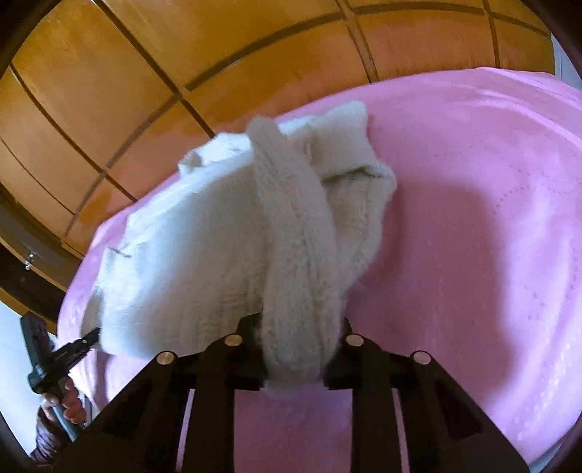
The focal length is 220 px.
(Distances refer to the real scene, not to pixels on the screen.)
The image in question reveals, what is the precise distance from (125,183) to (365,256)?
0.708 m

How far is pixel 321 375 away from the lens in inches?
2.96

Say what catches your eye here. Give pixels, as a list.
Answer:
- orange-brown wooden panelled wall (110, 91)

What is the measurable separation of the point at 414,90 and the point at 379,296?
34.0 centimetres

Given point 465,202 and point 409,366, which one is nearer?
point 409,366

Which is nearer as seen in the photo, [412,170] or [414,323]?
[414,323]

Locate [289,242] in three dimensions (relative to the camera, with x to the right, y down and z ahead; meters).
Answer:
(-0.001, 0.000, 0.101)

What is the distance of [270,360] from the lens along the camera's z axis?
78 mm

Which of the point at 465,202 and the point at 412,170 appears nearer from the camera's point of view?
the point at 465,202

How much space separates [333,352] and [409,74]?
51.8 cm

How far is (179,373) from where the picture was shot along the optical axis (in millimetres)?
65

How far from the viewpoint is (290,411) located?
11.8 centimetres

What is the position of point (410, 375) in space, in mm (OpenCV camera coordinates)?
(44, 48, 62)

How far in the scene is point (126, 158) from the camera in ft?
1.507

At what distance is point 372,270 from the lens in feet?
0.484

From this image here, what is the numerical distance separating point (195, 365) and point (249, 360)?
0.022m

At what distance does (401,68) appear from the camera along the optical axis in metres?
0.312

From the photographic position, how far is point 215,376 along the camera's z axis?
0.061m
